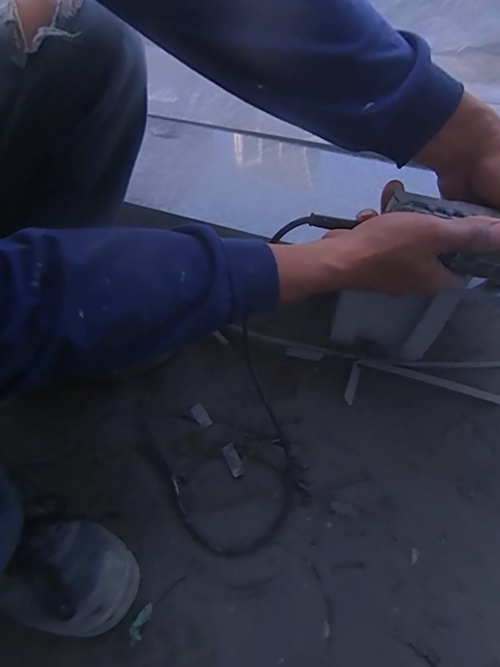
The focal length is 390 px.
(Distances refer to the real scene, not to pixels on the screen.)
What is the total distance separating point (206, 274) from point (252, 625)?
0.408m

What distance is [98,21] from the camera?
0.343 m

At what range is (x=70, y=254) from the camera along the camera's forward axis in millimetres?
268

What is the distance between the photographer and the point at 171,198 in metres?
0.554

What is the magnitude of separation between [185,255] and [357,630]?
0.457 metres

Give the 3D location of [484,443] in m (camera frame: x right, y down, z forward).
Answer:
(0.319, 0.150, 0.530)

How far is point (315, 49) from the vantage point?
0.887 feet

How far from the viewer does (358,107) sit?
29.6 cm

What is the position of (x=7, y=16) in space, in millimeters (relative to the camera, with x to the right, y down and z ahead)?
(-206, -269, 330)

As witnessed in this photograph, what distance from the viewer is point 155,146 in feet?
2.021

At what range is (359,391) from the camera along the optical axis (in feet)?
1.893

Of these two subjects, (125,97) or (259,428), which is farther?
(259,428)

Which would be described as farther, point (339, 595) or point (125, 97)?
point (339, 595)

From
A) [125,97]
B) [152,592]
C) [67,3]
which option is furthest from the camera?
[152,592]

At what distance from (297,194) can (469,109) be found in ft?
0.789

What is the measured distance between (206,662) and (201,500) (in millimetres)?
166

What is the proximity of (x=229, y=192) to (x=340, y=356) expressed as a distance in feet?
0.979

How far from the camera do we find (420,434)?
54.5 centimetres

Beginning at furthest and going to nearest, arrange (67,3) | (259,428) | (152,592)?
1. (259,428)
2. (152,592)
3. (67,3)

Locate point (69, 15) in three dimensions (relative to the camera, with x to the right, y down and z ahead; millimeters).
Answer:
(-156, -274, 336)

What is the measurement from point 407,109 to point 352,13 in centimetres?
8.1

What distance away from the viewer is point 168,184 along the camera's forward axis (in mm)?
569

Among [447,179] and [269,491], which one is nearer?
[447,179]
